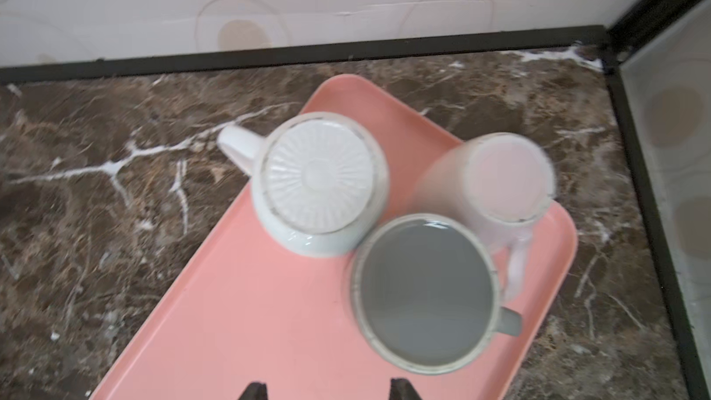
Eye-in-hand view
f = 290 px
Q1. Gust hitting the handle located at <239, 142> on its centre-facing side: would it move right or left in the photo?
A1. Left

Q2. On which side should I place a label so it stays clear of the handle located at <239, 142>, right or left?
A2. Right

Q3. To slip past the pink tray located at <248, 319> without contact, should the gripper travel along the left or right part of the frame?
A3. Right

